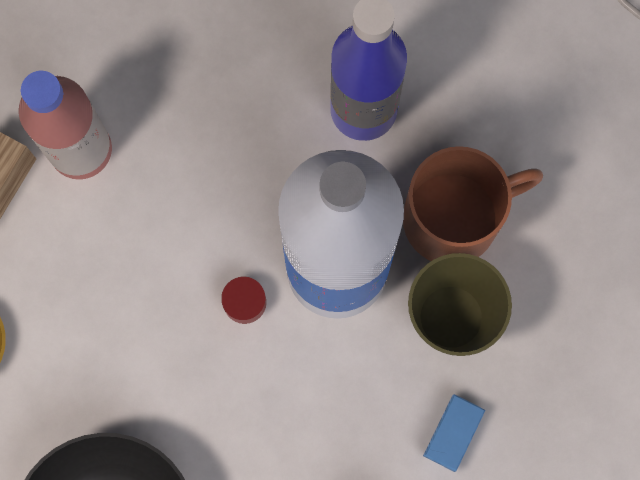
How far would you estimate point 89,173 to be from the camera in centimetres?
117.4

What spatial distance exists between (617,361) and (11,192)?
21.42 inches

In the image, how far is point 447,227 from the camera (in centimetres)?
117.3

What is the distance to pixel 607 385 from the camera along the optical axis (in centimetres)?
115.0

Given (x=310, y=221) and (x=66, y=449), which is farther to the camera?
(x=66, y=449)

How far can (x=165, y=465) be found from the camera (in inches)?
43.18

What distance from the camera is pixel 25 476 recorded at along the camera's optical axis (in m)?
1.136

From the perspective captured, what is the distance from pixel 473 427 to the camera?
3.688 feet

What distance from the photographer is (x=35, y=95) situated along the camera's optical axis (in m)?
1.021

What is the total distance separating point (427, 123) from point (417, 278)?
6.82 inches

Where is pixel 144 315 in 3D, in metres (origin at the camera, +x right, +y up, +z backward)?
(-0.152, -0.065, -1.162)

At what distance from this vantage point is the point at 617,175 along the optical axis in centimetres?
118.6

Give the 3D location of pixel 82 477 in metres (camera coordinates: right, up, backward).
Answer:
(-0.198, -0.198, -1.124)

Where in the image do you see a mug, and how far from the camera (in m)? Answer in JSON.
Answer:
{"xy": [460, 202], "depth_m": 1.177}

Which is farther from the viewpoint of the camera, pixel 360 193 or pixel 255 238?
pixel 255 238

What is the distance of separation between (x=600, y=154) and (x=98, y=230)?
447mm

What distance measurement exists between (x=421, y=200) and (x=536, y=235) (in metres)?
0.105

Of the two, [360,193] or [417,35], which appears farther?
[417,35]
